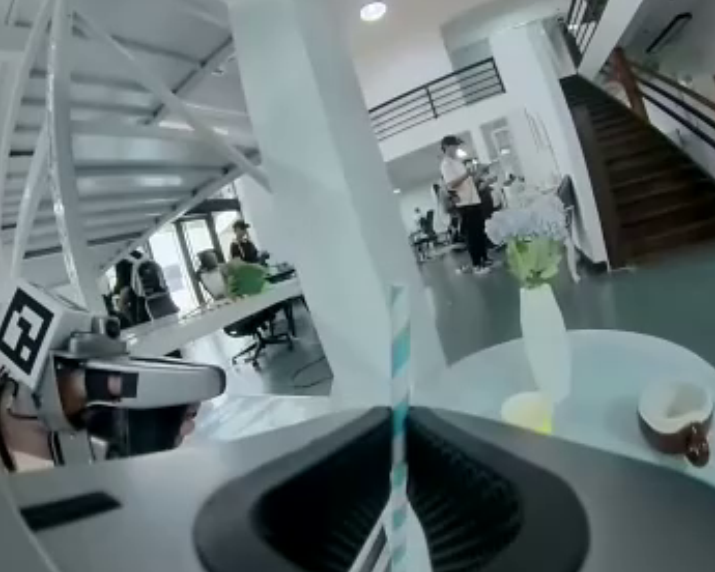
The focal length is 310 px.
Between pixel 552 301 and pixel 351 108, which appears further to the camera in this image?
pixel 351 108

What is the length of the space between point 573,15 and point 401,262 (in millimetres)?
5931

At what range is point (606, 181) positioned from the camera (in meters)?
1.80

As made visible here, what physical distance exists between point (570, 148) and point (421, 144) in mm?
3389

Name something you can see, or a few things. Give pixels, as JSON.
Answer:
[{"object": "striped straw", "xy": [398, 388]}]

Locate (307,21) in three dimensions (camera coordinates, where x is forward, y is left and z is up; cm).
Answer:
(59.9, 13.8, 62.6)

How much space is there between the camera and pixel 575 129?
179.2cm

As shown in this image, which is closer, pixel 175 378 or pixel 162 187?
pixel 175 378

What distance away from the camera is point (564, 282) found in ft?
7.05

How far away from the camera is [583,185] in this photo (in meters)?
1.90

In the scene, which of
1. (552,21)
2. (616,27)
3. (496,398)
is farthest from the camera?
(552,21)

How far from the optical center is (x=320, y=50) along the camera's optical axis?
624 mm

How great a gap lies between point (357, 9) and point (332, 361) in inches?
225.68

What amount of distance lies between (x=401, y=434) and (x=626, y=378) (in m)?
0.57

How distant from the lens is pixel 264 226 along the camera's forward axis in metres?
5.22

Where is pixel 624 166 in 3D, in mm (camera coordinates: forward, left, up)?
(2383, -2739, 1174)

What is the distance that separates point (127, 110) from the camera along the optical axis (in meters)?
0.98

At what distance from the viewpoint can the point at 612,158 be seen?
252.6cm
